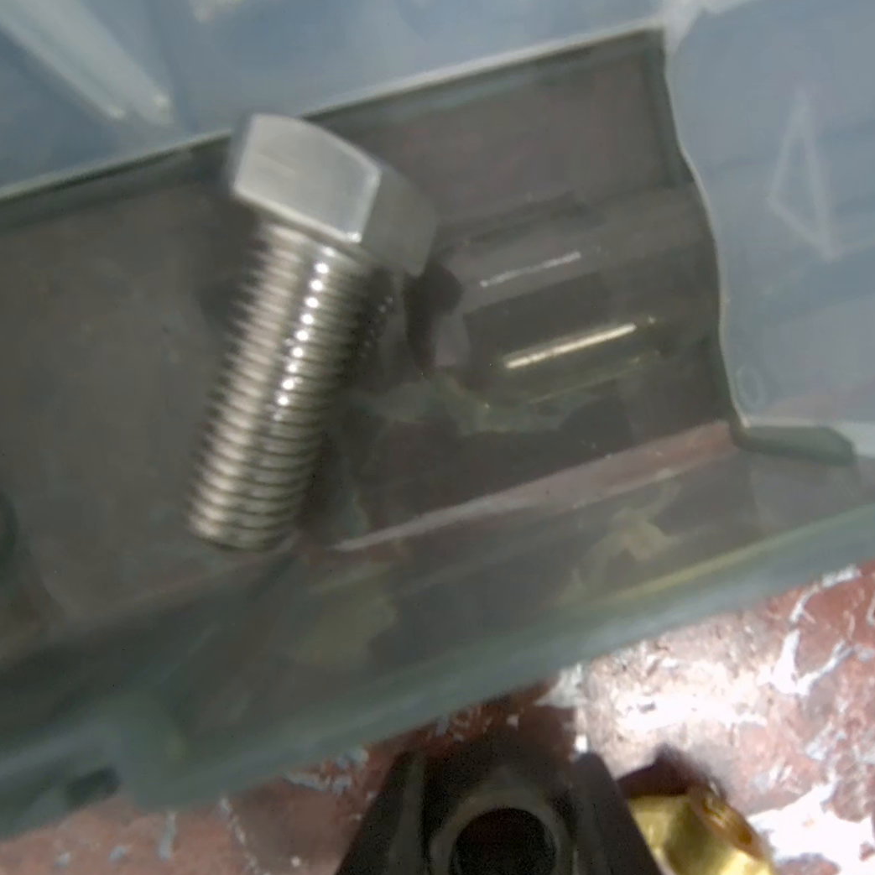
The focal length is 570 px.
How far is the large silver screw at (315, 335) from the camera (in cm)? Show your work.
True size ≈ 4.8 cm
Opposite edges: (293, 528), (338, 138)
Size in pixels = sqrt((338 - 293)^2 + (528 - 138)^2) = 393 px
Distance from the camera = focal length * true size / size in pixels = 570 * 4.8 / 393 = 7.0 cm
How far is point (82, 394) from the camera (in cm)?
8.4
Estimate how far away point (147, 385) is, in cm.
8.5
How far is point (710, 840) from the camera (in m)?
0.094
